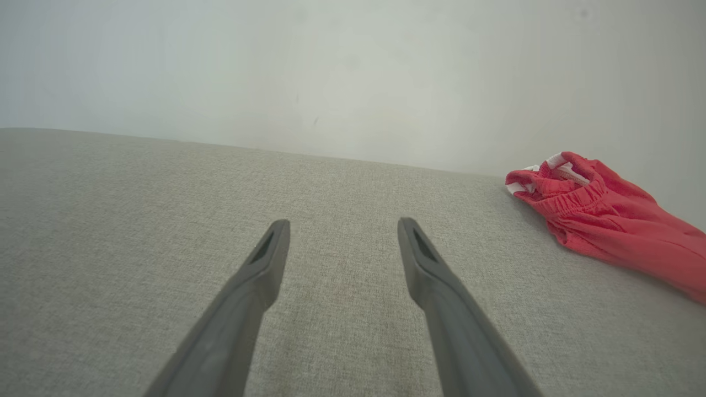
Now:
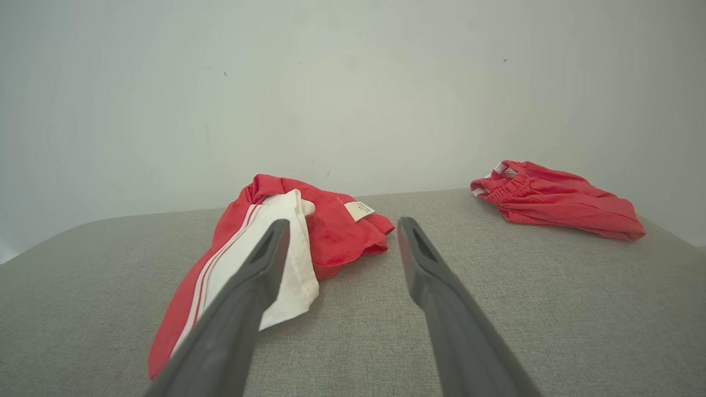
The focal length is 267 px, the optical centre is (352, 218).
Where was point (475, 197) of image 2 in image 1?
[510, 195]
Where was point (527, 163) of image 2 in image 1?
[597, 163]
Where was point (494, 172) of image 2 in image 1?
[545, 165]
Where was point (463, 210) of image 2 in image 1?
[494, 212]
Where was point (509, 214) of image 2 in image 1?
[568, 236]
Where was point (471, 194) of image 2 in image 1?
[503, 189]
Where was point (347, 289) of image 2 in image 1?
[291, 338]
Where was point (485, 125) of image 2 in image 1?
[531, 98]
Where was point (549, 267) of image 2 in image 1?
[632, 348]
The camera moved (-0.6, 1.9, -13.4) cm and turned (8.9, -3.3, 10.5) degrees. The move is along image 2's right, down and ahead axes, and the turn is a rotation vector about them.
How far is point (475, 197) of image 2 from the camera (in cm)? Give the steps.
Match in image 1: (510, 195)
Lens distortion: small
Corrected for the turn = (510, 195) rotated by (-8.9, 3.3, -10.5) degrees = (526, 206)
Shift in x = 526 - 475 = 51 px
Pixels from centre = 526 - 352 = 174 px
Depth = (focal length × move right - pixels from centre × move ahead) / shift = (267 × (-0.6) - 174 × (-13.4)) / 51 = (-160.2 - (-2331.6)) / 51 = 2171.4 / 51 = 42.6 cm
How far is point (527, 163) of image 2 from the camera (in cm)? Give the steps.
Match in image 1: (597, 163)
Lens distortion: too large to triangulate
Depth ≈ 39.3 cm
